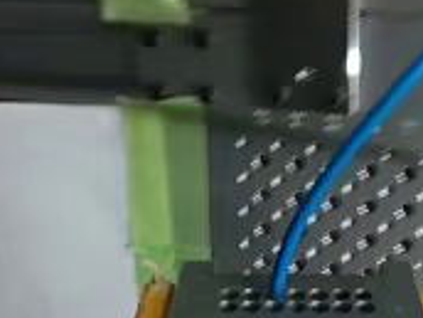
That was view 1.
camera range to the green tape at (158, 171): 17.1 inches.
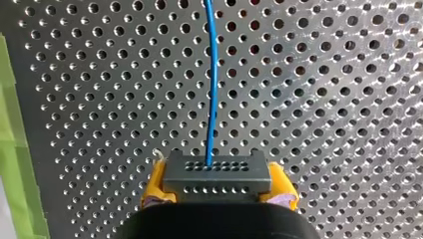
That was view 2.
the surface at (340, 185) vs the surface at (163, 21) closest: The surface at (163, 21).
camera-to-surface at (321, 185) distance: 12.2 inches.
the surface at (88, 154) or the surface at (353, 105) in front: The surface at (353, 105).
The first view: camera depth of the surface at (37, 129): 18.1 inches.
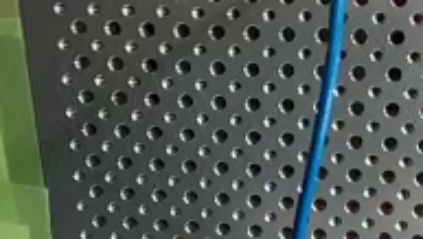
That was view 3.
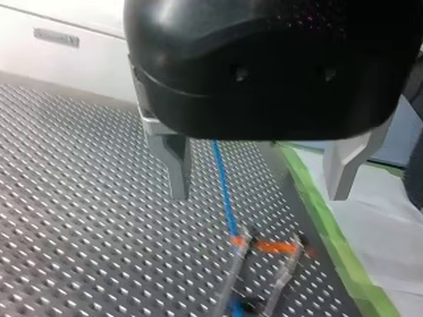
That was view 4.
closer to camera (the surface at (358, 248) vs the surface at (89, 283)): The surface at (89, 283).
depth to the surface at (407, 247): 22.9 inches.
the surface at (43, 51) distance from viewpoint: 45.9 inches.
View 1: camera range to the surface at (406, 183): 14.8 inches.
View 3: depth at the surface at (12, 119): 16.8 inches.
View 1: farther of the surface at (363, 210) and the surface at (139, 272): The surface at (139, 272).
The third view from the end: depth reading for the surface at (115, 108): 11.7 inches.
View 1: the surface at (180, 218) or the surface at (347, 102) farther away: The surface at (180, 218).
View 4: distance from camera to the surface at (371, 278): 18.6 inches.
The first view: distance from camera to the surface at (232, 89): 15.7 inches.
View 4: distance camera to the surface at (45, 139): 22.2 inches.
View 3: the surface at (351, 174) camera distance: 15.2 inches.
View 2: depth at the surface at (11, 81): 11.7 inches.
